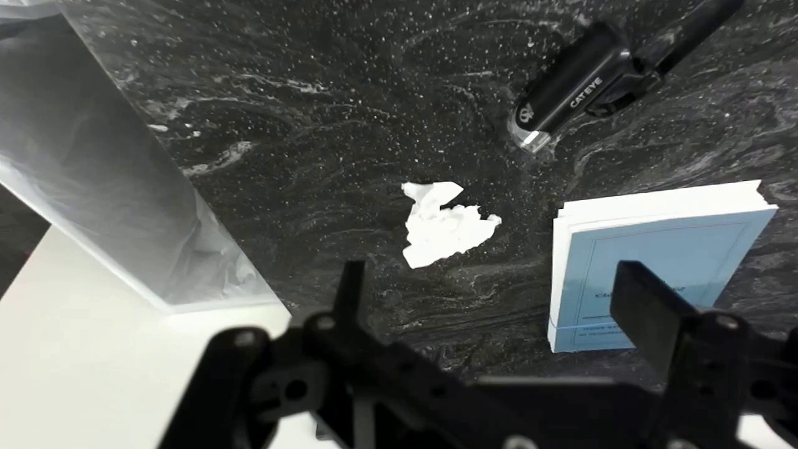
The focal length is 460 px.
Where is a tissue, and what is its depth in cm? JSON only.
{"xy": [447, 231], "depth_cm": 40.6}
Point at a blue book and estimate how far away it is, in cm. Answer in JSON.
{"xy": [686, 229], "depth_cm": 38.9}
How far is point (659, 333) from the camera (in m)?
0.131
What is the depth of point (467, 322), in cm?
53.2
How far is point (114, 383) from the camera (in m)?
0.669
